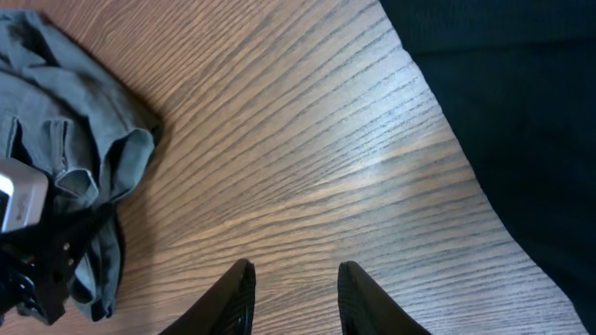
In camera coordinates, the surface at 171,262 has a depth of 306 mm.
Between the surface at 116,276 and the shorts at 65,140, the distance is 173 mm.
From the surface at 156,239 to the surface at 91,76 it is 167 mm.
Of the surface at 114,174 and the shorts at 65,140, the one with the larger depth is the surface at 114,174.
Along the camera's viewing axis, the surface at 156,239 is 308 mm out.
